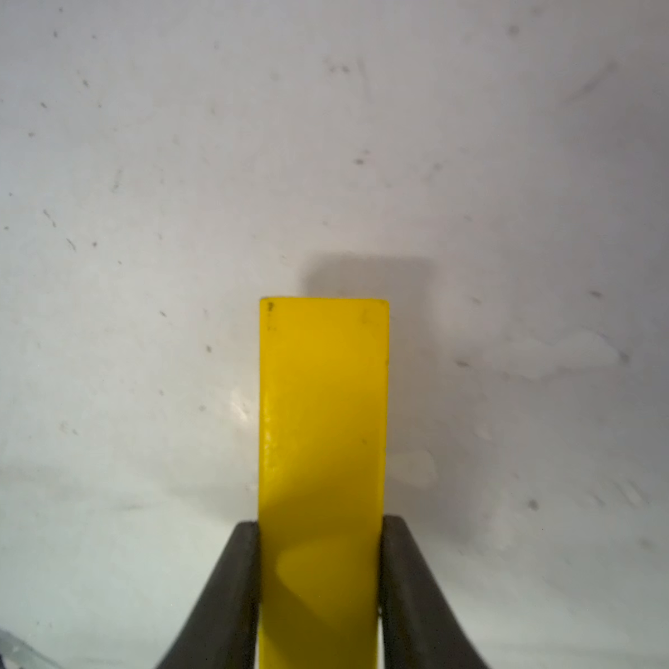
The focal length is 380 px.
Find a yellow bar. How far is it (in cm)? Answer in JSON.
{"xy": [324, 340], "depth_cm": 8.3}
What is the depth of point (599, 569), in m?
0.103
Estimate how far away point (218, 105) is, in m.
0.109
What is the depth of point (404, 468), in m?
0.111
